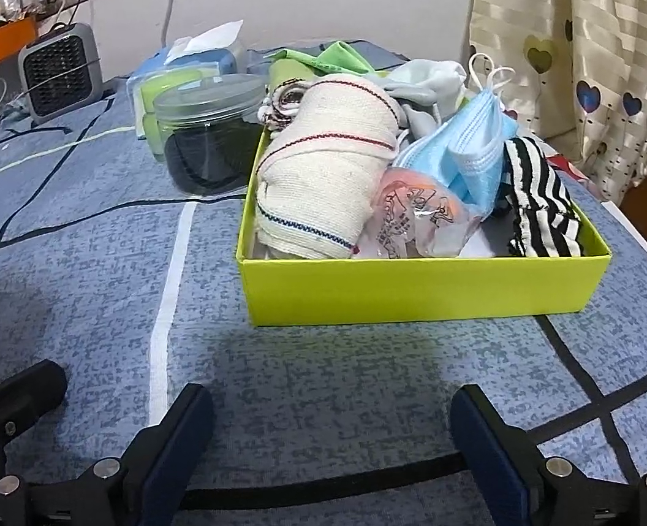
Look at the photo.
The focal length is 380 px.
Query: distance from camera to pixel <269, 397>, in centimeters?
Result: about 11.5 centimeters
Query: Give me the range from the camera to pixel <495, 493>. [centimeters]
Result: about 6.8 centimeters
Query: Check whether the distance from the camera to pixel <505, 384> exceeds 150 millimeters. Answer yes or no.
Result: no
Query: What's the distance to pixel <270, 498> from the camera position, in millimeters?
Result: about 90 millimeters
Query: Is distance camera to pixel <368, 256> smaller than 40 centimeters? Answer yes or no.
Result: yes
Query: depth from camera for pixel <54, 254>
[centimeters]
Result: about 17.4 centimeters
